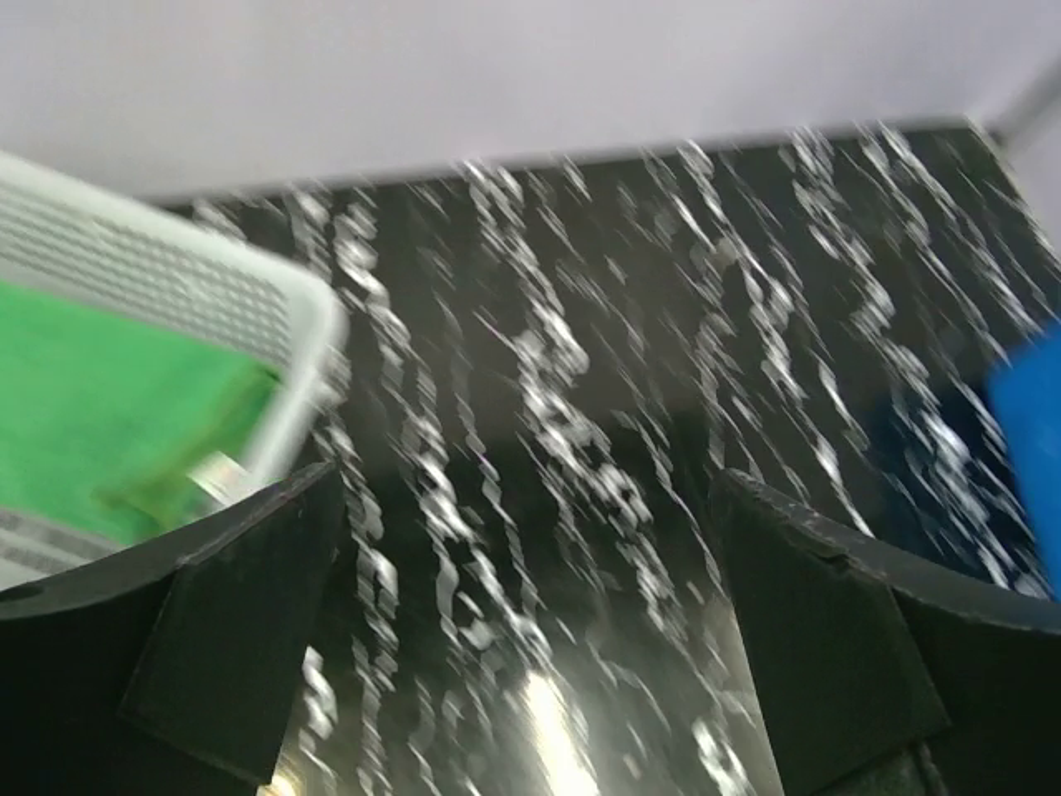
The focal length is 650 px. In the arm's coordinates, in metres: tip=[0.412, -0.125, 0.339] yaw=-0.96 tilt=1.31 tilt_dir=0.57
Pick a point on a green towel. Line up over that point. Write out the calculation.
Green towel: pixel (116, 405)
Spot straight below the gripper: (448, 633)
Error right in the picture ≈ -0.232 m
Error up in the picture ≈ 0.134 m
Picture right, in the arm's axes = (cos(yaw), sin(yaw)) = (cos(-0.96), sin(-0.96)) = (0.574, -0.819)
Picture up, in the arm's axes = (-sin(yaw), cos(yaw)) = (0.819, 0.574)
Move = error right × picture right + error up × picture up = -0.232 × (0.574, -0.819) + 0.134 × (0.819, 0.574) = (-0.023, 0.267) m
Target = tip + move = (0.412, -0.125) + (-0.023, 0.267) = (0.389, 0.142) m
Distance to move = √((-0.023)² + 0.267²) = 0.268 m
Lined up before the move (within 0.02 m)? 0.268 ≥ 0.02, so no
